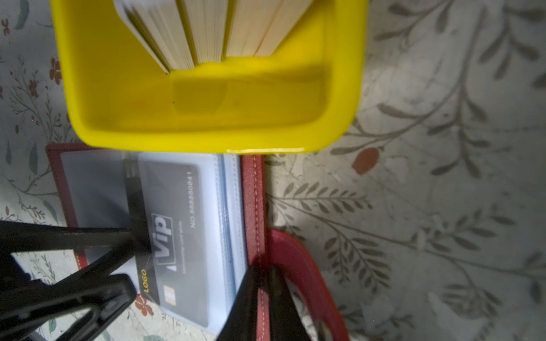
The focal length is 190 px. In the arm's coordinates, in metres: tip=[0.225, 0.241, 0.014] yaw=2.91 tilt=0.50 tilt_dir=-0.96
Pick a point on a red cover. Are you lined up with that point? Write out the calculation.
Red cover: pixel (272, 246)
Spot straight below the gripper: (261, 275)
Error right in the picture ≈ 0.006 m
Error up in the picture ≈ 0.015 m
Picture right, in the arm's axes = (cos(yaw), sin(yaw)) = (cos(2.91), sin(2.91)) = (-0.973, 0.230)
Picture up, in the arm's axes = (-sin(yaw), cos(yaw)) = (-0.230, -0.973)
Move = error right × picture right + error up × picture up = 0.006 × (-0.973, 0.230) + 0.015 × (-0.230, -0.973) = (-0.009, -0.013) m
Goal = tip + move = (0.225, 0.241) + (-0.009, -0.013) = (0.216, 0.228) m
Length of the move = √((-0.009)² + (-0.013)²) = 0.016 m
Lined up (within 0.02 m)? 0.016 < 0.02, so yes
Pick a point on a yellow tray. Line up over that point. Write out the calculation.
Yellow tray: pixel (131, 108)
Spot straight below the gripper: (261, 275)
Error right in the picture ≈ -0.049 m
Error up in the picture ≈ 0.075 m
Picture right, in the arm's axes = (cos(yaw), sin(yaw)) = (cos(2.91), sin(2.91)) = (-0.973, 0.230)
Picture up, in the arm's axes = (-sin(yaw), cos(yaw)) = (-0.230, -0.973)
Move = error right × picture right + error up × picture up = -0.049 × (-0.973, 0.230) + 0.075 × (-0.230, -0.973) = (0.030, -0.084) m
Goal = tip + move = (0.225, 0.241) + (0.030, -0.084) = (0.255, 0.157) m
Length of the move = √(0.030² + (-0.084)²) = 0.089 m
Already lined up (within 0.02 m)? 0.089 ≥ 0.02, so no
